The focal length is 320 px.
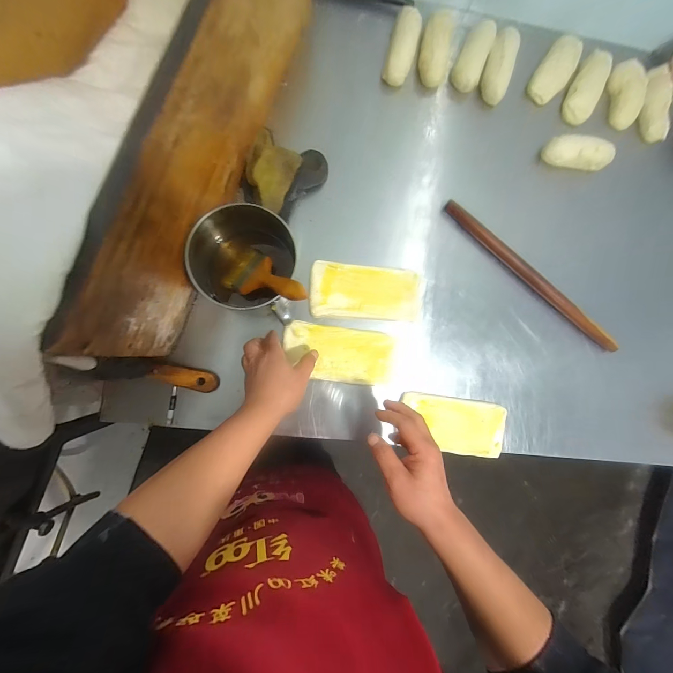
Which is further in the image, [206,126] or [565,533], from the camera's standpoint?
[565,533]

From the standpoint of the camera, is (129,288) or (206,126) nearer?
(129,288)

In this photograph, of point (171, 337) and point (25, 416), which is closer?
point (25, 416)

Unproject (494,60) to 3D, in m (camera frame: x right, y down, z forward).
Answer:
(0.275, -0.480, 0.553)

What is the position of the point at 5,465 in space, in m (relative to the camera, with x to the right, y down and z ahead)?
(-0.539, 0.210, 0.516)

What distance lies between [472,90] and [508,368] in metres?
0.50

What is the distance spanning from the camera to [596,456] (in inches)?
23.12

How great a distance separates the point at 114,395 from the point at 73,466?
0.71 m

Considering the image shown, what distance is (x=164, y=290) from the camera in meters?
0.40

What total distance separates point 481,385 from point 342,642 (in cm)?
42.8

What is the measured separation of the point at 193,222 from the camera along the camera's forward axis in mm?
409

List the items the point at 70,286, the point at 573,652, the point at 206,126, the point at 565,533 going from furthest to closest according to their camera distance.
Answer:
1. the point at 565,533
2. the point at 206,126
3. the point at 573,652
4. the point at 70,286

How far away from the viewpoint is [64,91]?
0.38 m

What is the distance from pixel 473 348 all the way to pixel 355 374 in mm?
213

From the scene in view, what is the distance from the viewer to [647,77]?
603 millimetres

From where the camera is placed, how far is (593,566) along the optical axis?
4.459 ft

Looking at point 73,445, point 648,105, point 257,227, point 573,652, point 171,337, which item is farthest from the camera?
point 73,445

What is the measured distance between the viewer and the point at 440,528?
13.17 inches

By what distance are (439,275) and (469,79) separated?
0.35 m

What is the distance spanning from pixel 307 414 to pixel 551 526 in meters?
1.47

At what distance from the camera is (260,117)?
1.630 feet

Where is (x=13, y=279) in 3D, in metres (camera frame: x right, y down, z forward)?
(-0.255, -0.045, 0.250)

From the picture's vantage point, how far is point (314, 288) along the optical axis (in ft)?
1.69
